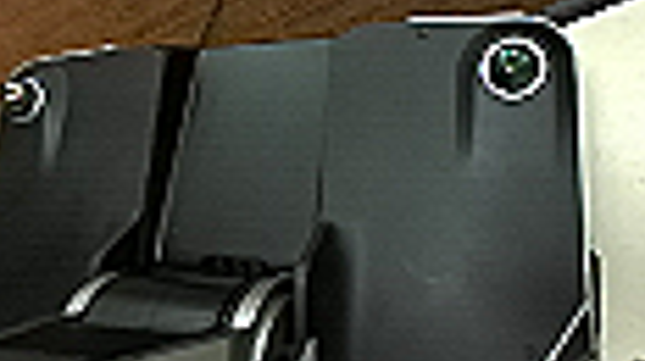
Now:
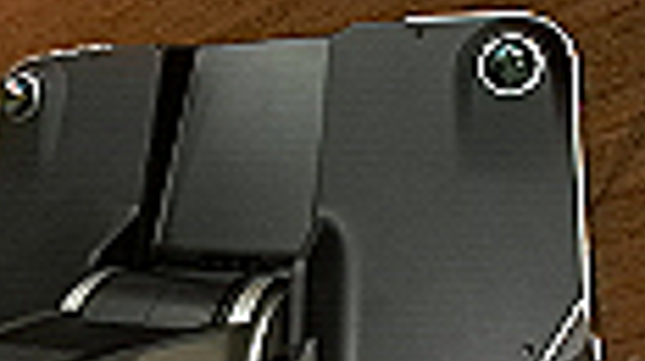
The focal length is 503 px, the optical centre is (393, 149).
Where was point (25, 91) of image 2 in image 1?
[25, 94]
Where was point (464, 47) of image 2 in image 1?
[470, 46]
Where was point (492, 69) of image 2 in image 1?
[497, 73]
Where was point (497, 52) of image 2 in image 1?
[502, 56]
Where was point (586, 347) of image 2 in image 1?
[590, 349]
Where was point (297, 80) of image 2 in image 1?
[299, 82]
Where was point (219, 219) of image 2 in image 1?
[221, 221]
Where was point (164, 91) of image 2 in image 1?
[166, 94]
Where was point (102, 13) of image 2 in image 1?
[103, 15]
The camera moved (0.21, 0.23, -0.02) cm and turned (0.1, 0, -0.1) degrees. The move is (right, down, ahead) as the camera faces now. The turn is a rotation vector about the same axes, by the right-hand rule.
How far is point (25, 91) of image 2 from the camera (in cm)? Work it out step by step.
Same point in image 1: (25, 94)
Lens distortion: small
With the camera's turn undone = (25, 94) rotated by (-0.1, 0, 0.1) degrees = (25, 94)
Disparity in y = 94 − 91 = 3 px, too small to triangulate
Depth ≈ 54.6 cm
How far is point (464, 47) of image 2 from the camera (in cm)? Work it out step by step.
Same point in image 1: (470, 46)
Lens distortion: small
With the camera's turn undone = (470, 46) rotated by (-0.1, 0, 0.1) degrees = (470, 47)
Disparity in x = 470 − 464 = 6 px, too small to triangulate
Depth ≈ 43.7 cm
